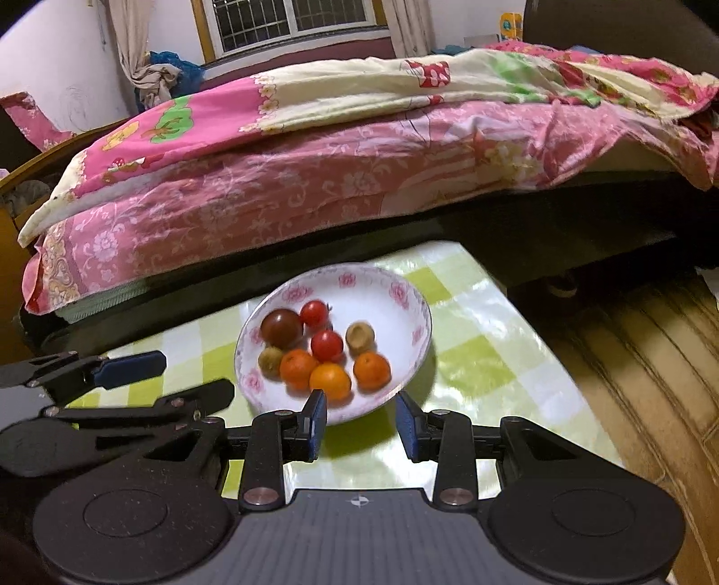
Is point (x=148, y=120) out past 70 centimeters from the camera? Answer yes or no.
no
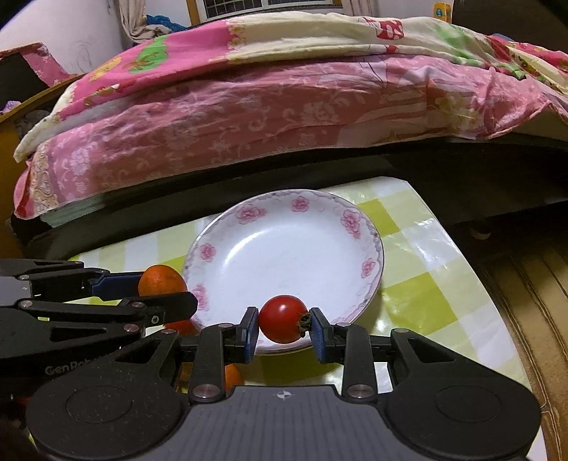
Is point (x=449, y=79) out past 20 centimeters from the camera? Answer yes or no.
yes
